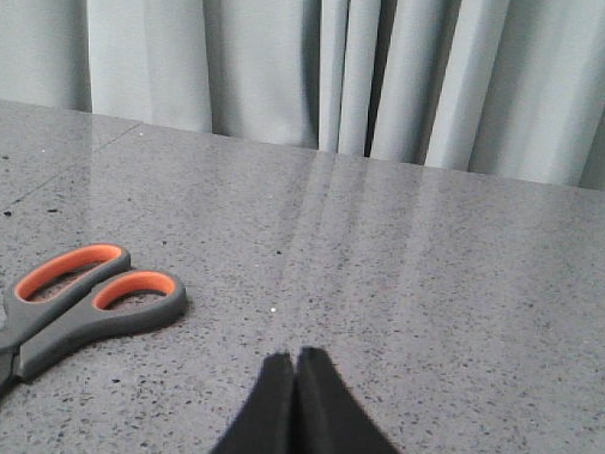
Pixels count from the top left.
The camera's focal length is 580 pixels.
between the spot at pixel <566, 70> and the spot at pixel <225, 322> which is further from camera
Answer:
the spot at pixel <566, 70>
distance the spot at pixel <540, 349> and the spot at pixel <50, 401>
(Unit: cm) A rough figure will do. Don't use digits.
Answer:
twenty-four centimetres
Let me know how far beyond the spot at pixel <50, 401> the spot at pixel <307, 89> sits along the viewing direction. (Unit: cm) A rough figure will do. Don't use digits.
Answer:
forty-one centimetres
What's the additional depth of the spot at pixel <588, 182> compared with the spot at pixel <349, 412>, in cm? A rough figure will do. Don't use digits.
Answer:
fifty-six centimetres
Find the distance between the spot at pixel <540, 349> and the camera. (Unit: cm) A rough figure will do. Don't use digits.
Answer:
thirty-one centimetres
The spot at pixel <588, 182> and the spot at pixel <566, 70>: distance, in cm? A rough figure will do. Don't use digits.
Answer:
thirteen centimetres
